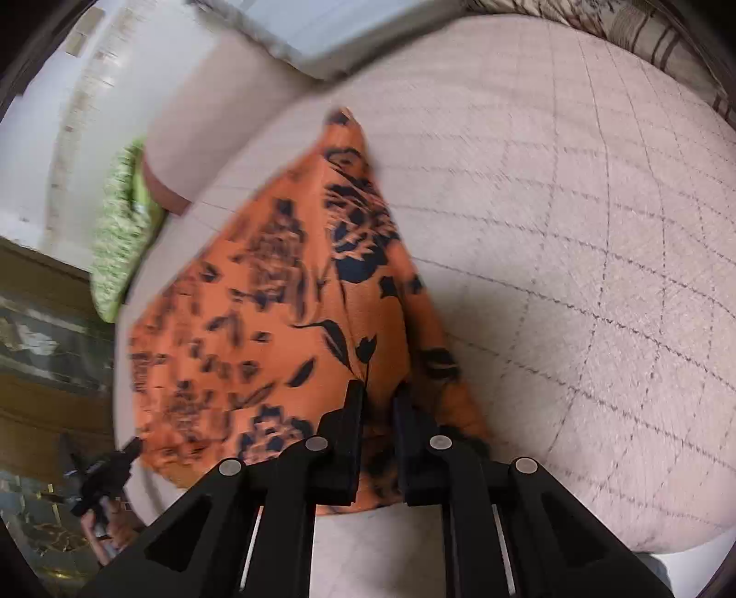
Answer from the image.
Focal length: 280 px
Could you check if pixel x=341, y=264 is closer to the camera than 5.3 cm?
No.
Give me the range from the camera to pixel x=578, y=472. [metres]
Approximately 0.089 m.
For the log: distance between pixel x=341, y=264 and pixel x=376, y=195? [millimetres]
Approximately 88 mm.
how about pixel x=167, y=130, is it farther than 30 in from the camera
No.
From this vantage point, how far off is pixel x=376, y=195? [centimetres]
Approximately 19.2 cm.
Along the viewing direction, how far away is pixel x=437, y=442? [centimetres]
Approximately 7.6 cm.
